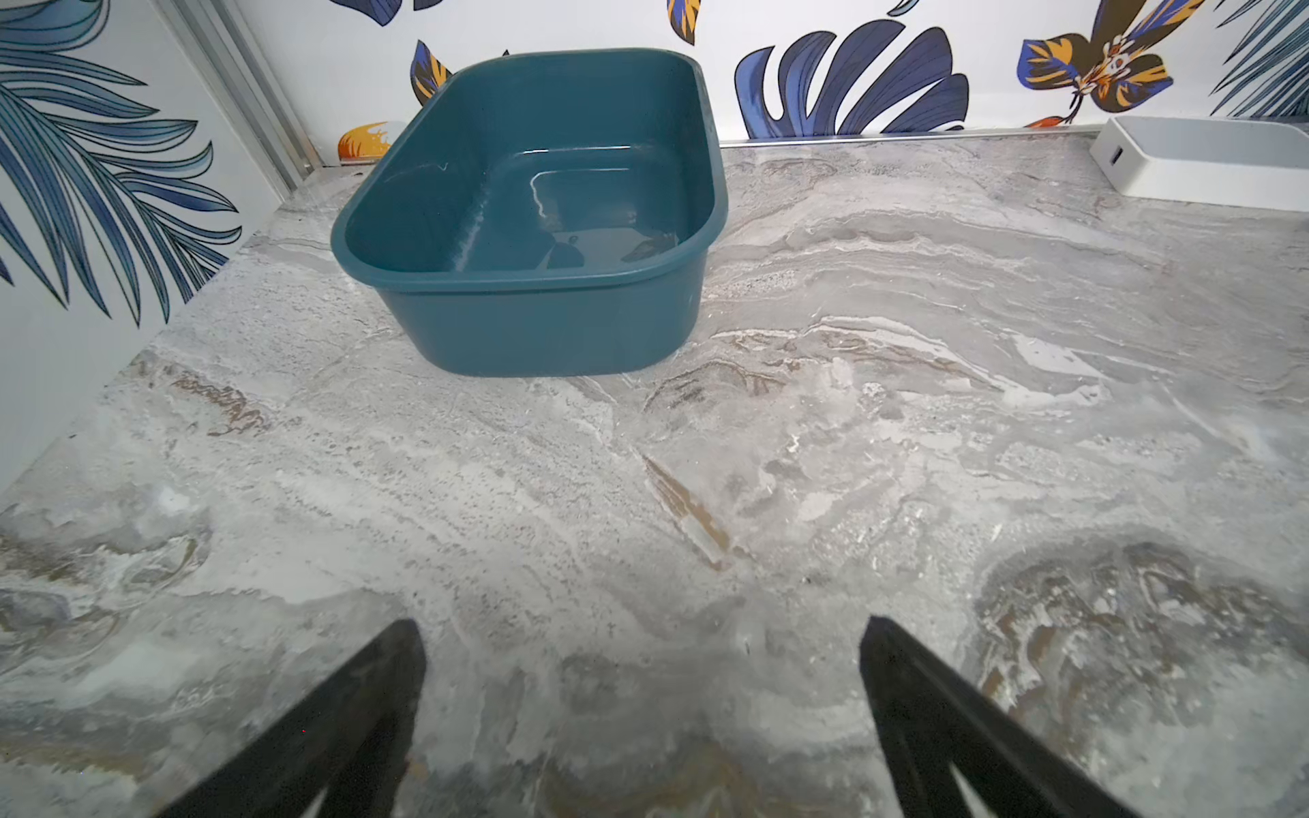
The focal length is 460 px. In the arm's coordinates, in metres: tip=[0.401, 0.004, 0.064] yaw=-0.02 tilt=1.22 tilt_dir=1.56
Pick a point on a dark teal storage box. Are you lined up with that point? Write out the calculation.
Dark teal storage box: pixel (529, 225)
Spot straight below the gripper: (651, 702)
Gap right in the image: about -0.078 m
Gap up in the image: about 0.254 m
Image right, in the arm's axes = (cos(yaw), sin(yaw)) = (cos(-0.02), sin(-0.02)) = (1.000, -0.020)
Image up, in the arm's axes = (-sin(yaw), cos(yaw)) = (0.020, 1.000)
Move = gap right * image right + gap up * image up = -0.078 * (1.000, -0.020) + 0.254 * (0.020, 1.000) = (-0.073, 0.256) m
New position = tip + move = (0.401, 0.004) + (-0.073, 0.256) = (0.328, 0.260) m
Distance to move = sqrt((-0.073)^2 + 0.256^2) = 0.266 m
Lined up (within 0.02 m)? 0.266 >= 0.02, so no
